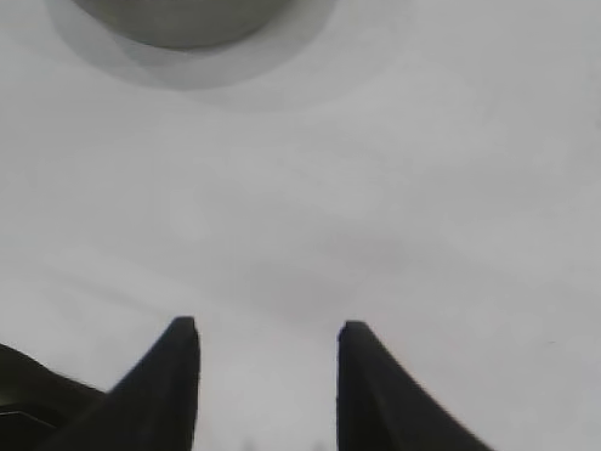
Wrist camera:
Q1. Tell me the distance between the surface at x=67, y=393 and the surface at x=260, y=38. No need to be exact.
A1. approx. 21 centimetres

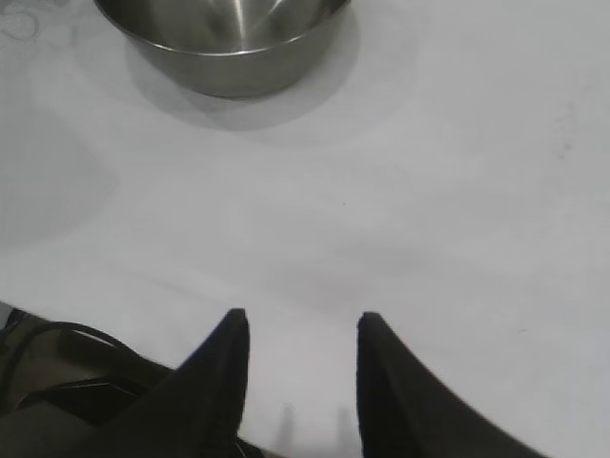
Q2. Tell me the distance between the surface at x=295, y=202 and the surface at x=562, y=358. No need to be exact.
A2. approx. 18 centimetres

